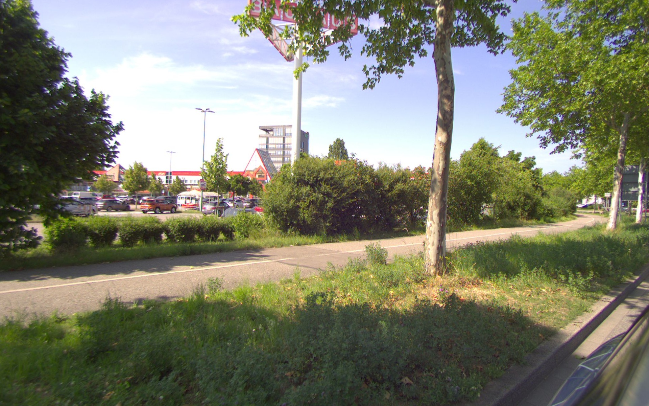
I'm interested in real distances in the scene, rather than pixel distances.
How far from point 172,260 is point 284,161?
5499mm

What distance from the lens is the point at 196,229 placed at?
1466cm

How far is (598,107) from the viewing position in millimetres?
16433

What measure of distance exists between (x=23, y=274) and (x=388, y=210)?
1286cm

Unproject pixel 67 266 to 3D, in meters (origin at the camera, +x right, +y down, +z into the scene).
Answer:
(-5.32, 1.35, 7.06)

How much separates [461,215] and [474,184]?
2.37m

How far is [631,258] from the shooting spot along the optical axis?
7.85 metres

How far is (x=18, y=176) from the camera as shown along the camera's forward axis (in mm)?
6650

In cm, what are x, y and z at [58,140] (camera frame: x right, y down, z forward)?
(-643, -140, 827)

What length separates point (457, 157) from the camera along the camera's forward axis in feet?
72.8

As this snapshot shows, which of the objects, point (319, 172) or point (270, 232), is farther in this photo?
point (319, 172)

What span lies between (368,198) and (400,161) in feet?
11.7

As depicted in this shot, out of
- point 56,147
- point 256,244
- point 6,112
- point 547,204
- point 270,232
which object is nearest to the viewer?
point 6,112

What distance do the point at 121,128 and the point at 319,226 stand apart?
6838 mm

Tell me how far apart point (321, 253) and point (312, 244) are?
1934mm

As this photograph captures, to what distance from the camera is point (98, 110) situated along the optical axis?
979cm

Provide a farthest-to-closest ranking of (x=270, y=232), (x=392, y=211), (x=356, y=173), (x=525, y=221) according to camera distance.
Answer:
(x=525, y=221), (x=392, y=211), (x=356, y=173), (x=270, y=232)

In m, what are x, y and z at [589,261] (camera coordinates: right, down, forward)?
(5.37, 1.19, 6.68)

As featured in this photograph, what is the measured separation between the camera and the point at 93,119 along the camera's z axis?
9.45m

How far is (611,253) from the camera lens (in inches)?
298

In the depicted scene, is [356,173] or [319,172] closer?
[319,172]

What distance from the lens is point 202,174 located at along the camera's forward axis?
58.5 feet

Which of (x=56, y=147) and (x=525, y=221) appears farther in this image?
(x=525, y=221)
